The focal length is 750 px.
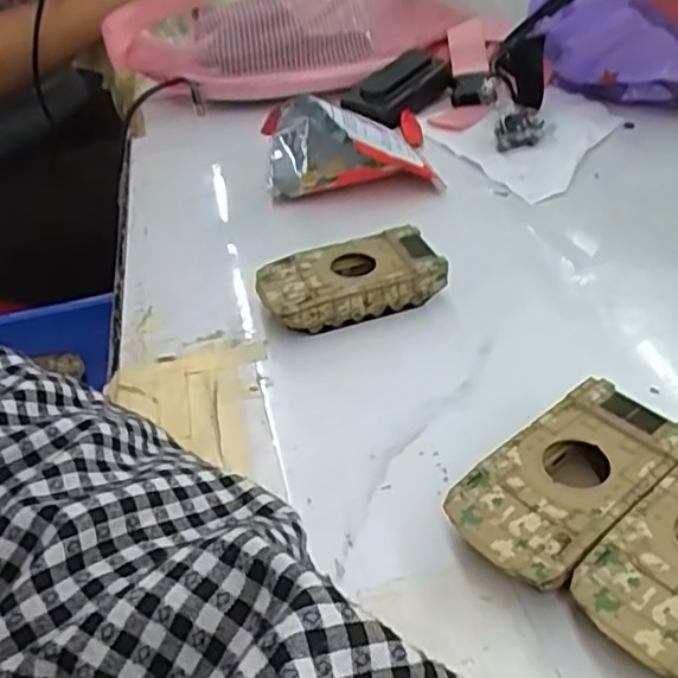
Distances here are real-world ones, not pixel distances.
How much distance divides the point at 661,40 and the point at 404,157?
0.231m

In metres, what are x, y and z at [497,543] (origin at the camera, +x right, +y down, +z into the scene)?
(0.055, 0.071, 0.263)

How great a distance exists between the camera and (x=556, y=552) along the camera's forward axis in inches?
10.08

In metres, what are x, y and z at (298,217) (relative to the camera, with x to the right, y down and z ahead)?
(-0.028, -0.085, 0.523)

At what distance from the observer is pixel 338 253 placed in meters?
0.416

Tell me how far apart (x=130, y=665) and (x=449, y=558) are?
14.1 centimetres

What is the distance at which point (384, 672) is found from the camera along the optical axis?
0.161 meters

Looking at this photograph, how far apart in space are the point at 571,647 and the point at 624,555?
0.036 metres

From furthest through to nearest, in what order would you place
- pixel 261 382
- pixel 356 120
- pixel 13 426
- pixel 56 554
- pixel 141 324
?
pixel 356 120, pixel 141 324, pixel 261 382, pixel 13 426, pixel 56 554

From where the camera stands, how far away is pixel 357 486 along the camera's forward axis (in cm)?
31.4

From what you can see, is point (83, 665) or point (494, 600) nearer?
point (83, 665)

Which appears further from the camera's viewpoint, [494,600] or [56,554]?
[494,600]

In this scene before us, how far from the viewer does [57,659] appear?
177 mm

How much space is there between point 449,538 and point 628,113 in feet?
1.457

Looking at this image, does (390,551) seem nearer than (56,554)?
No

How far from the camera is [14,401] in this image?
0.256 meters

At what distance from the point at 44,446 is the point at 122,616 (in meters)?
0.088

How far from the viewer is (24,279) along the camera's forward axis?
1103mm

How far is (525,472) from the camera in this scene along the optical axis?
0.933ft

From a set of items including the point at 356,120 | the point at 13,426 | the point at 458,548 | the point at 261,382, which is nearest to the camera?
the point at 13,426

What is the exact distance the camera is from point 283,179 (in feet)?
1.753

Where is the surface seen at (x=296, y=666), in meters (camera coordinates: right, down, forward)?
(-0.008, 0.063, 0.147)

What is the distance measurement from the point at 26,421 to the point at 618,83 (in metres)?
0.523
